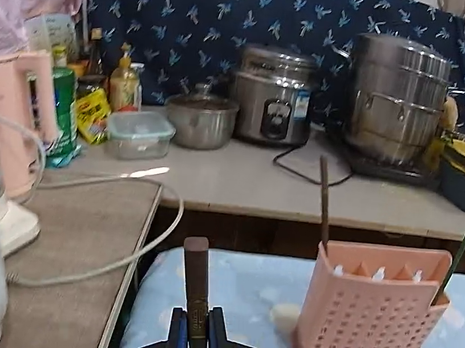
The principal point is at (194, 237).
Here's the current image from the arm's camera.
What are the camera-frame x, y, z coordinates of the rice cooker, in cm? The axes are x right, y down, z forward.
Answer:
(19.0, -35.9, 80.5)
